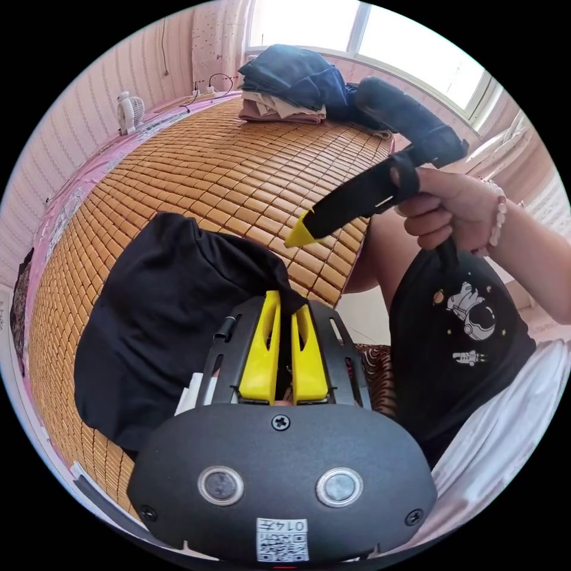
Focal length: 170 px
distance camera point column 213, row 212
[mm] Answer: 235 millimetres
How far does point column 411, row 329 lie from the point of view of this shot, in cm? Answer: 17.7 centimetres
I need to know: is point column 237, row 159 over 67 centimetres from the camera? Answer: nope
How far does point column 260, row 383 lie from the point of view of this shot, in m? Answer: 0.062 metres
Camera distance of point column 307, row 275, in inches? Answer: 8.6 inches
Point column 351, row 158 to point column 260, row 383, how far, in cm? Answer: 48.0 centimetres
